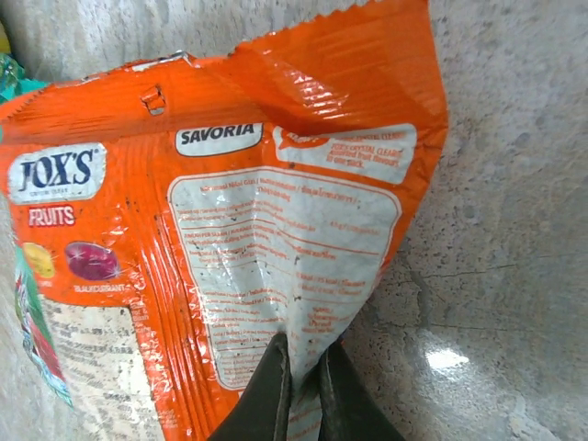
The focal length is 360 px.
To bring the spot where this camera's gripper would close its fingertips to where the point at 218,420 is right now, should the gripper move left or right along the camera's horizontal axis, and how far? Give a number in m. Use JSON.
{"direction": "left", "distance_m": 0.023}

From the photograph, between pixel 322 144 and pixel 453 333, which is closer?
pixel 322 144

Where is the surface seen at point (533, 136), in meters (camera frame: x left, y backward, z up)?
(-0.050, -0.076, 0.018)

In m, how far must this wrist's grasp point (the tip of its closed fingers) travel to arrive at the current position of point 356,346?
0.023

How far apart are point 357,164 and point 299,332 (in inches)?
1.41

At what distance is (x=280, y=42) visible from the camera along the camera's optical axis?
0.072 metres

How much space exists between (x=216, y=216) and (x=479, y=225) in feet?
0.204

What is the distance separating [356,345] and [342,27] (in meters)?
0.087

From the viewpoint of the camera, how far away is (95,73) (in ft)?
0.483

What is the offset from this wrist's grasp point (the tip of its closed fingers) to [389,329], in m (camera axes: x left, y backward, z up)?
(-0.024, -0.009, 0.003)

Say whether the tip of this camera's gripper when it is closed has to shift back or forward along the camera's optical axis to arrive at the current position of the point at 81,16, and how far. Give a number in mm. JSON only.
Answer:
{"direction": "forward", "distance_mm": 49}

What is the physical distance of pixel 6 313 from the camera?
263 mm

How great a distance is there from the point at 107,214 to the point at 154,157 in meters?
0.021

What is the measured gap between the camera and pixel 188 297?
91 millimetres

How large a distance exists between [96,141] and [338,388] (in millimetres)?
82

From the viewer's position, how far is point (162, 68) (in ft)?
0.285

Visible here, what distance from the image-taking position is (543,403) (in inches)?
3.42

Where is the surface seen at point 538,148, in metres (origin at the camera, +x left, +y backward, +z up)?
(-0.052, -0.076, 0.016)

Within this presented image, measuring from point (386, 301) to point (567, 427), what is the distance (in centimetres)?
5.0

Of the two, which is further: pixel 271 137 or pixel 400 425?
pixel 400 425

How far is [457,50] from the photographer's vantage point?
0.080 meters

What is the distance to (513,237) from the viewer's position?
8.2cm

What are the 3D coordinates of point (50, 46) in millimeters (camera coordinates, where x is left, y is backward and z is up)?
(111, -160, 79)

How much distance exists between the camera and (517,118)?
0.252 ft
